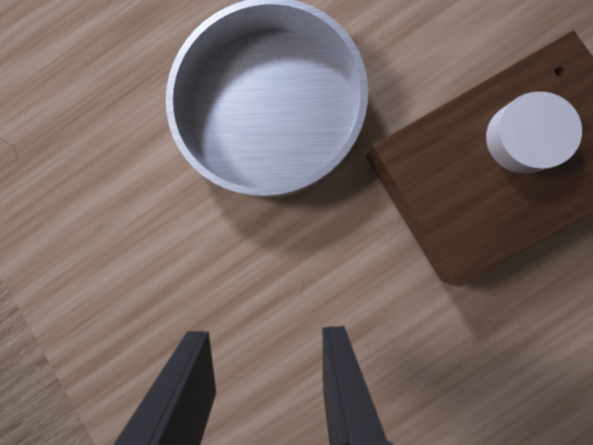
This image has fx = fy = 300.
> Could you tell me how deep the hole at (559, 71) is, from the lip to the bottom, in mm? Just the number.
3
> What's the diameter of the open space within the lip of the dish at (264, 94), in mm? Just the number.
88
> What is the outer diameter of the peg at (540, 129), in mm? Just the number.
31
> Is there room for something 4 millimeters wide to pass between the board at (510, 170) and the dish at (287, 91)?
Yes.
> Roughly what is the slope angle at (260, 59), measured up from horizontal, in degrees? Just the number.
0
